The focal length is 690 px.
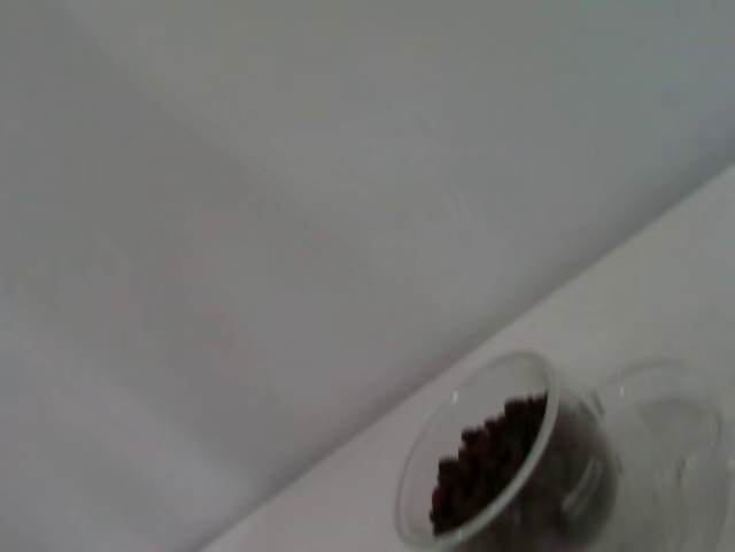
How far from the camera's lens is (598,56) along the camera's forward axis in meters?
0.417

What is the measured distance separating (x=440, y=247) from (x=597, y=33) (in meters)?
0.173

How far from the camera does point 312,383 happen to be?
591 mm

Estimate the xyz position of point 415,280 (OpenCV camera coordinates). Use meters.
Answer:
(0.030, 0.002, 0.520)

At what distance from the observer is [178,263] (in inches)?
21.09

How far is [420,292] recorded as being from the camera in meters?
0.527

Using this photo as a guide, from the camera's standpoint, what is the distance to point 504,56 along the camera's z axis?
42.3cm

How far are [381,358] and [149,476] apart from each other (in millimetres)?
283

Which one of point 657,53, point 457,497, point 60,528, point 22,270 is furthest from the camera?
point 60,528

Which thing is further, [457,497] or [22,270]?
[22,270]

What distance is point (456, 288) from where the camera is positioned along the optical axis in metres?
0.521

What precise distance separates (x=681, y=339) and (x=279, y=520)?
15.90 inches

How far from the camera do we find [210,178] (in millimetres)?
492

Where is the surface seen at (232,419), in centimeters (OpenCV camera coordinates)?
(-12.8, 12.7, 62.6)

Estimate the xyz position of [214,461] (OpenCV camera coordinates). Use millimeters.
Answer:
(-152, 174, 661)

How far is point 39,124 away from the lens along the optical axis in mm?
485

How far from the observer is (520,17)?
410 millimetres

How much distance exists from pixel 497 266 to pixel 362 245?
100 mm

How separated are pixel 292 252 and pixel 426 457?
10.08 inches

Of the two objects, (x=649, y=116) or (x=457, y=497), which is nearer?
(x=457, y=497)

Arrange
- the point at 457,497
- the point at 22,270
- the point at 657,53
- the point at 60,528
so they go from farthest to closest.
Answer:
the point at 60,528 > the point at 22,270 > the point at 657,53 > the point at 457,497

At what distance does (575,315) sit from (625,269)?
0.134ft

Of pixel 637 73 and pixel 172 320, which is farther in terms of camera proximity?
pixel 172 320
